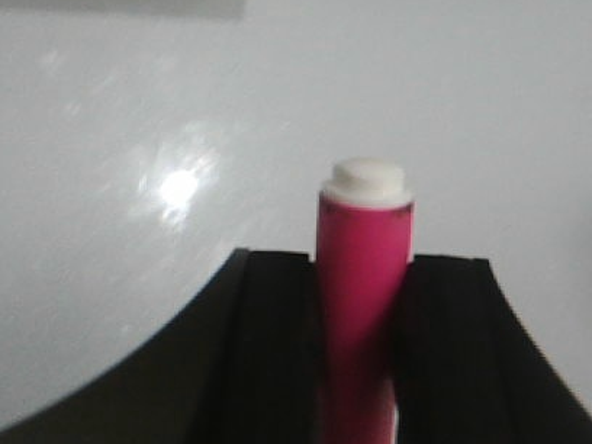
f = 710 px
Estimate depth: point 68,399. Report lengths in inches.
I'd say 3.2 in.
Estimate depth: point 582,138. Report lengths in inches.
I'd say 14.0 in.
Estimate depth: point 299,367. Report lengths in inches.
I'd say 3.6 in.
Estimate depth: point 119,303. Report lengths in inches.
I'd say 12.7 in.
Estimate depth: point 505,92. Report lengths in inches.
I'd say 14.4 in.
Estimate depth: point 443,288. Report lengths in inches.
I'd say 4.2 in.
